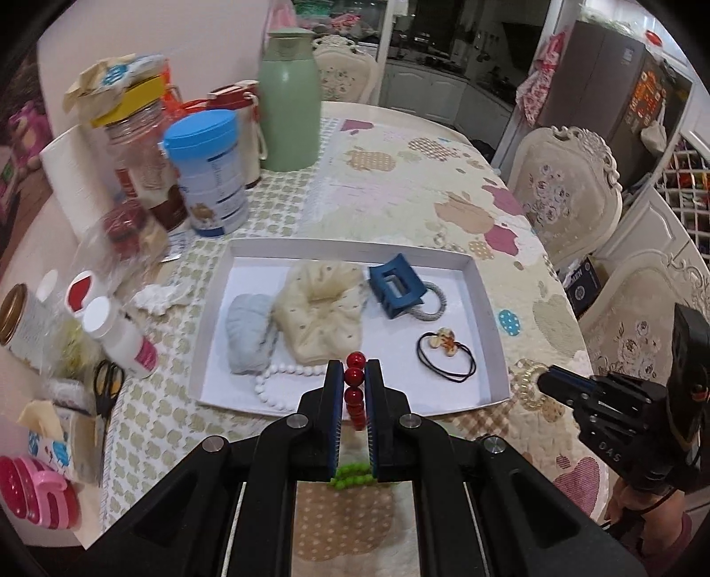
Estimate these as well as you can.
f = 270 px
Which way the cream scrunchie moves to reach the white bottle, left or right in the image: left.
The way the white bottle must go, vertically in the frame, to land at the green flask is up.
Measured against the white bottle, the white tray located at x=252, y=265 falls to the right in the image.
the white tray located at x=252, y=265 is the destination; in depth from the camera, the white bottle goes farther
